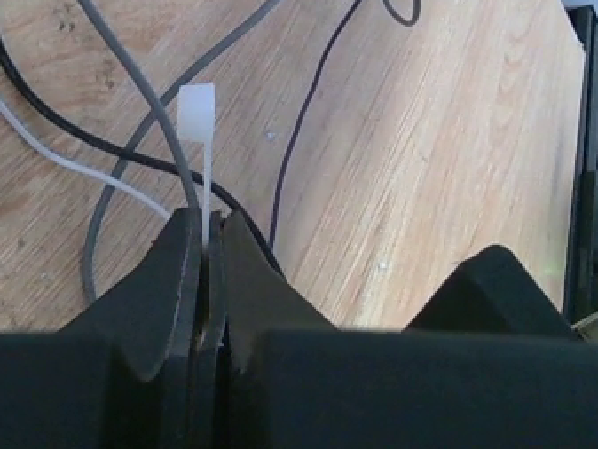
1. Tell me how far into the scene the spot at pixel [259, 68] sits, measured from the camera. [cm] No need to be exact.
About 25 centimetres from the camera.
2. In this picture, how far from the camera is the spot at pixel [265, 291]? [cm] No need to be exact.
That's 10 centimetres.
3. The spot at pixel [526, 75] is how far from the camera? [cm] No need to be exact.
It's roughly 51 centimetres from the lens.
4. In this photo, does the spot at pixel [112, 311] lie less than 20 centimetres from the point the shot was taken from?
Yes.
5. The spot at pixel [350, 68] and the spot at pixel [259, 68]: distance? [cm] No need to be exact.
About 7 centimetres apart.
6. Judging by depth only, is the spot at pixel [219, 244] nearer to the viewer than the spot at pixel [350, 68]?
Yes.
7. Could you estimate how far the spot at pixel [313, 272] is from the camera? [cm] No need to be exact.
About 26 centimetres from the camera.
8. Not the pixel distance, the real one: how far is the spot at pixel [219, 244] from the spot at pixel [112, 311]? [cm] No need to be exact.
My estimate is 3 centimetres.
